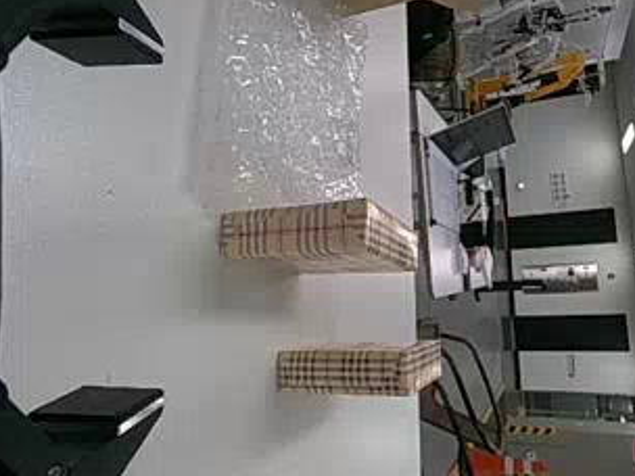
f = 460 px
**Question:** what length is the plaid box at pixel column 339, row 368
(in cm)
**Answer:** 12.9 cm

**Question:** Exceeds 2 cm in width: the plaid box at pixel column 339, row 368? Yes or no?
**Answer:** yes

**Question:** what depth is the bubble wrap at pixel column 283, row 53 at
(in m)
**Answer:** 0.364 m

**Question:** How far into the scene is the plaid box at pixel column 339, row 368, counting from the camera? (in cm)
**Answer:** 32.1 cm

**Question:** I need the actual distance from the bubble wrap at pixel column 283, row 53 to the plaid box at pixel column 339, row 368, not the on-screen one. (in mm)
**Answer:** 249 mm

